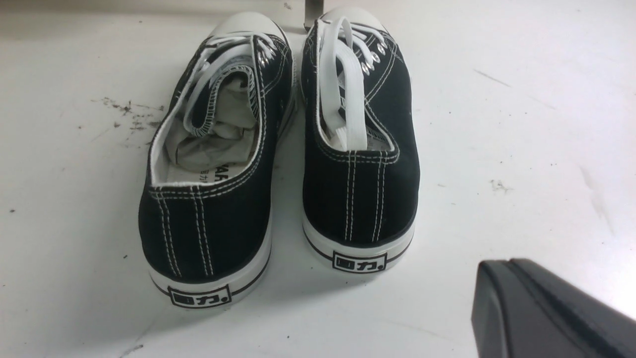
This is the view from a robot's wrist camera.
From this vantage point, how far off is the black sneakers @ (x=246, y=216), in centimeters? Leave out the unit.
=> 22.3
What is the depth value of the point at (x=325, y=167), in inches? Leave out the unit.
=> 8.8
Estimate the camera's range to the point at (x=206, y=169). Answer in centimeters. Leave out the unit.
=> 27.1
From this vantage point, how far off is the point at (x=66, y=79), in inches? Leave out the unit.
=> 15.9
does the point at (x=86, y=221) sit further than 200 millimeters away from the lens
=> yes
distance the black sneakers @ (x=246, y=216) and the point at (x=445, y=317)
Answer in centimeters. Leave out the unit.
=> 12.1
